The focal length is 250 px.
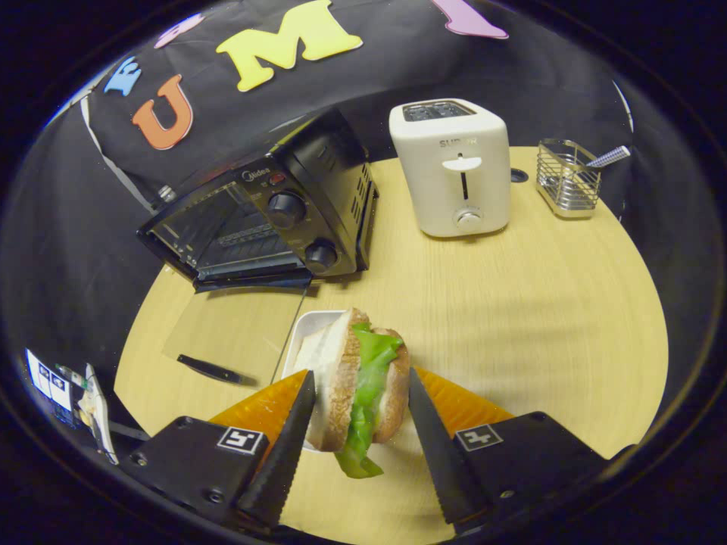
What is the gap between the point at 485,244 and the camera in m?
0.287

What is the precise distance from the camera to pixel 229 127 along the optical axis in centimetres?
48.2

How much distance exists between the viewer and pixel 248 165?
168mm

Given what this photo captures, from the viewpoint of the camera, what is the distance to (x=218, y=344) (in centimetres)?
32.6

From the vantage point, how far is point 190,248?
34.5cm

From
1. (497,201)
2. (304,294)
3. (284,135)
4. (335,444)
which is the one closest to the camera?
(335,444)

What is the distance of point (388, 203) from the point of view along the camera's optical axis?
1.318 ft

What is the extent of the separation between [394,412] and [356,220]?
0.802ft

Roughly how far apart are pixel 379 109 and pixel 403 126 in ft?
1.172

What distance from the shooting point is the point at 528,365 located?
179mm

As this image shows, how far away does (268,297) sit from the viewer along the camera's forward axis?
361mm

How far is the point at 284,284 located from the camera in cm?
31.6

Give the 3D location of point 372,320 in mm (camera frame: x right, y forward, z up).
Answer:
(10, 271, -62)

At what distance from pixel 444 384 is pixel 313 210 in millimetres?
190

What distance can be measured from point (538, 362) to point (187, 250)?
1.715 ft

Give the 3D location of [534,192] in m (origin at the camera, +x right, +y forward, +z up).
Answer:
(0.293, 0.317, 0.155)

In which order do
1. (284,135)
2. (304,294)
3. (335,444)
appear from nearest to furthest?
1. (335,444)
2. (284,135)
3. (304,294)

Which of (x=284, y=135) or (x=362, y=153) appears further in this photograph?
(x=362, y=153)

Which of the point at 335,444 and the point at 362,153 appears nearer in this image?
the point at 335,444

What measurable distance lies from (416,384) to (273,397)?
79 mm

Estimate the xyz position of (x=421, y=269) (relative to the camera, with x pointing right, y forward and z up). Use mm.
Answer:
(72, 294, 4)

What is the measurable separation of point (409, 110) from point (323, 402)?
0.371m

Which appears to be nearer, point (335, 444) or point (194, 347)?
point (335, 444)
